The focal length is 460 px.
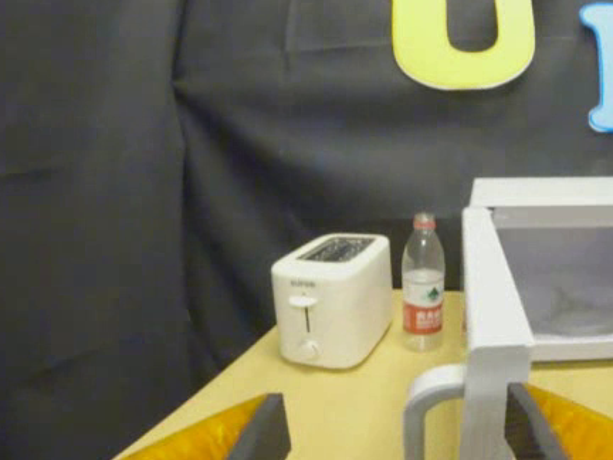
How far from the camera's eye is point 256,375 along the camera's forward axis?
2.163ft

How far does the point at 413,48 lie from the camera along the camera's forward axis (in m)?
0.851

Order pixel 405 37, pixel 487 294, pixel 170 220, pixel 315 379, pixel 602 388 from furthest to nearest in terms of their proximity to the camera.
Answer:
1. pixel 170 220
2. pixel 405 37
3. pixel 315 379
4. pixel 602 388
5. pixel 487 294

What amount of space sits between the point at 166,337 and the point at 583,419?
1.024 meters

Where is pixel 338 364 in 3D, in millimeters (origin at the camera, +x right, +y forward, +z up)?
(41, 647, -226)

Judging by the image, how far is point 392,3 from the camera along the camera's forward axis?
2.797ft

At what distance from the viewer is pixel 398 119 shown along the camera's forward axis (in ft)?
2.915

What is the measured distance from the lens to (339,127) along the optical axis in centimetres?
92.9

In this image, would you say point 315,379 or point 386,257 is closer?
point 315,379

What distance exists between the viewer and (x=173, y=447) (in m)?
0.115

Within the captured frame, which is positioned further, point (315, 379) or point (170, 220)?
point (170, 220)

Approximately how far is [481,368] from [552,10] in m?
0.925

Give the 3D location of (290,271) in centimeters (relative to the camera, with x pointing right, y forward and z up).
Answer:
(-2.4, 64.2, -6.7)

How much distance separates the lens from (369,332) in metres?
0.691

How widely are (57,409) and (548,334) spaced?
0.896 metres

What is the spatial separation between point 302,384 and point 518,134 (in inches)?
26.45

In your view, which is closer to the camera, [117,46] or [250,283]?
[117,46]

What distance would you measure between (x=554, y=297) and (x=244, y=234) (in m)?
0.691

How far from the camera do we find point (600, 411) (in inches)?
17.22

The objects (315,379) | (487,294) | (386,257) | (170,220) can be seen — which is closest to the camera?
(487,294)

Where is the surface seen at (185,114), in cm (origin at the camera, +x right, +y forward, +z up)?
(-30.3, 104.5, 30.9)

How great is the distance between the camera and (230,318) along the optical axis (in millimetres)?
1133

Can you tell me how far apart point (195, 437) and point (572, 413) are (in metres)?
0.117
